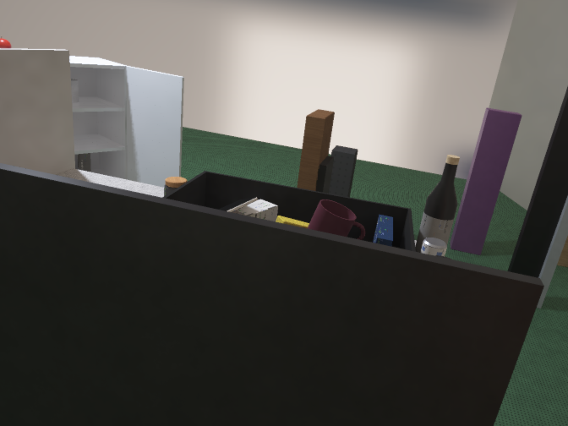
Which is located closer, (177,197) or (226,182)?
(177,197)

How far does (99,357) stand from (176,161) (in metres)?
1.717

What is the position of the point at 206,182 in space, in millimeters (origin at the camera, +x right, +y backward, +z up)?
(-224, -1340, 88)

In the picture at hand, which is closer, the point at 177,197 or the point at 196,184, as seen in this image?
the point at 177,197

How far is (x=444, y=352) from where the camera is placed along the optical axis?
0.572 meters

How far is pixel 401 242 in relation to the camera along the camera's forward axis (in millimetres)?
1253

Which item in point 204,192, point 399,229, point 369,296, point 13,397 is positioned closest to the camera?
point 369,296

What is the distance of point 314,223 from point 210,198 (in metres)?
0.447

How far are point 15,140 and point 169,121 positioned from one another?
1020 mm

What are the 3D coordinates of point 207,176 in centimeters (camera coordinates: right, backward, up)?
(-22.0, -133.2, 10.7)

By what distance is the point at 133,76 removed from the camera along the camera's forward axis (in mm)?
2333

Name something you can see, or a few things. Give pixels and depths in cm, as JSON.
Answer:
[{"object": "bottle", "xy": [440, 206], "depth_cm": 108.0}, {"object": "mug", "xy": [333, 221], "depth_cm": 98.7}]

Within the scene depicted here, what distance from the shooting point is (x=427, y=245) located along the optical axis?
38.83 inches

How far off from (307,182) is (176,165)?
678 mm

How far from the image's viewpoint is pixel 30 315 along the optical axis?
2.459 ft

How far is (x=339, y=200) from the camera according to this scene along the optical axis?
126.6cm

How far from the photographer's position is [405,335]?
1.901 ft

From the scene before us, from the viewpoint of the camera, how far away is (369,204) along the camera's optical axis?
1.250 m
